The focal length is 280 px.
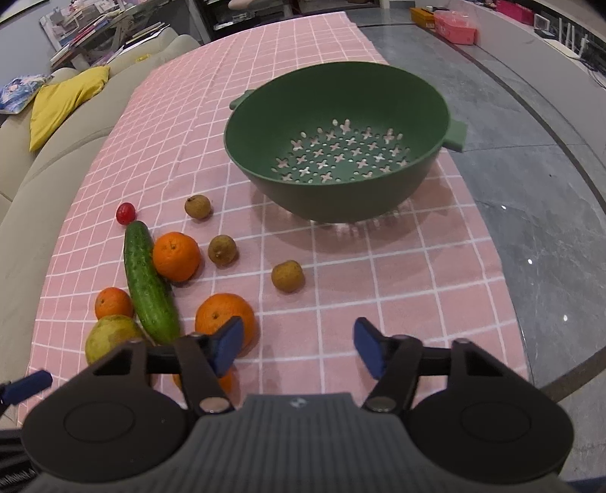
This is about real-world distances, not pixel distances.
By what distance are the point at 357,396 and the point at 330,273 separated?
0.101 m

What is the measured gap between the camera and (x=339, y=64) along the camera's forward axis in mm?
261

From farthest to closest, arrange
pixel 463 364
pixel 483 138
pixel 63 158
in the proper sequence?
pixel 483 138
pixel 63 158
pixel 463 364

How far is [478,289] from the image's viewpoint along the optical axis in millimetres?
198

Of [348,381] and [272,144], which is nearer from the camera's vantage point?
[348,381]

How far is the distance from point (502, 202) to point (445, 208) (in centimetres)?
64.1

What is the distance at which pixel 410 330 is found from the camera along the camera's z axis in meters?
0.198

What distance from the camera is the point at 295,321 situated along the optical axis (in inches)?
8.74

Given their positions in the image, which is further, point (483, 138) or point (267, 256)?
point (483, 138)

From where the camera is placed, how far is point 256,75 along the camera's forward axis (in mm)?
469

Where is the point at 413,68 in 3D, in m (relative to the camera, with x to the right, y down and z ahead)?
(0.576, -0.942, 1.119)

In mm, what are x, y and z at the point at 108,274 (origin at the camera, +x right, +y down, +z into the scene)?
(-236, 22, 297)

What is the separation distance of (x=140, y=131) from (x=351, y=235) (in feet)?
1.614

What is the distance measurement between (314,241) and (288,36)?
0.648m

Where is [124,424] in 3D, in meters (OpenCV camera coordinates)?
(-0.036, 0.035, 0.044)

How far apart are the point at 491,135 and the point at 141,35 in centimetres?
176.0

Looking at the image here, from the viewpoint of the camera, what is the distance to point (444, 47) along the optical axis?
1226mm

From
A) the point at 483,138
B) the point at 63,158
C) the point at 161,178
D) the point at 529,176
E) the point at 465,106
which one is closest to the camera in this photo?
the point at 161,178

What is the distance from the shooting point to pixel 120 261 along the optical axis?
0.989ft

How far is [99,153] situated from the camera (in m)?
0.499

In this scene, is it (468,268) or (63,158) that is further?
(63,158)

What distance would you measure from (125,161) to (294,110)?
1.110 ft

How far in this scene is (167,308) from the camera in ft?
0.740
